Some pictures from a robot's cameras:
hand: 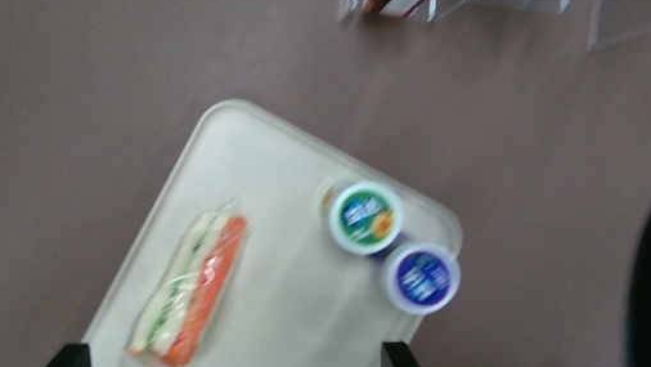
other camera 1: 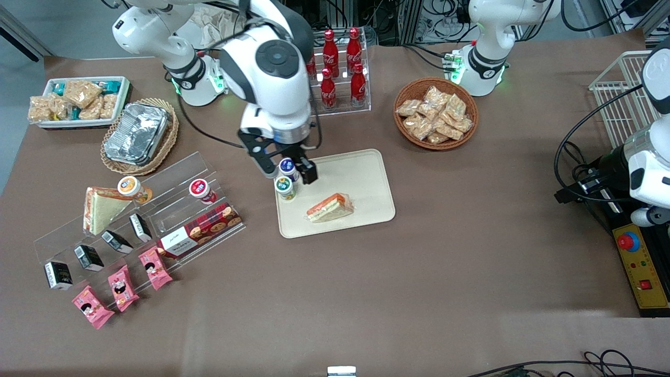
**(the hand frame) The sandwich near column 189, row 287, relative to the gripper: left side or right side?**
left

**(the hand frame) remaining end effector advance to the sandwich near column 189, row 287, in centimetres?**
about 23.8 cm

